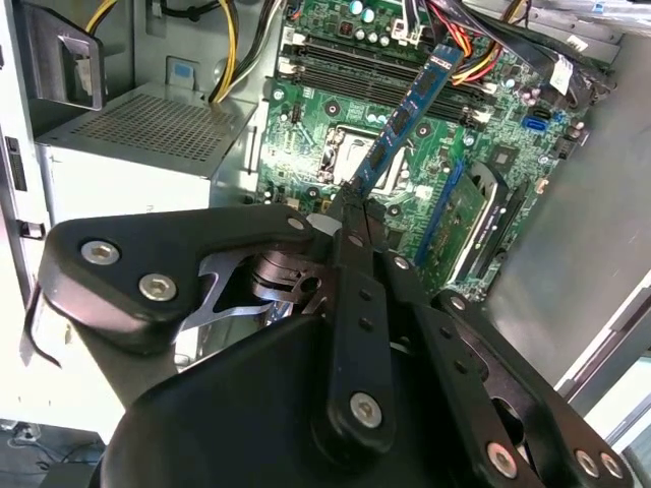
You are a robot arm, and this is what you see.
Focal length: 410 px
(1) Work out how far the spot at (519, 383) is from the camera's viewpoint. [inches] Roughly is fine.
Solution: 4 in
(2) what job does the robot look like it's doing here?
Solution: installing or removing a ram stick
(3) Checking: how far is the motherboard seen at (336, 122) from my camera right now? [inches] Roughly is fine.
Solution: 13 in
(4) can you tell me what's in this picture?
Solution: a black robotic gripper holds a blue memory module over a green motherboard inside an open metal computer case.
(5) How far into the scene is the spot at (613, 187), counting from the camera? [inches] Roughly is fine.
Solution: 11 in
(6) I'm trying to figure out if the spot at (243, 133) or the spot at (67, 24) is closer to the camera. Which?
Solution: the spot at (67, 24)
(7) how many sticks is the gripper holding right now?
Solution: the gripper is holding one stick.
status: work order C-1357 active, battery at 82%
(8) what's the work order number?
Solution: it's C-1357
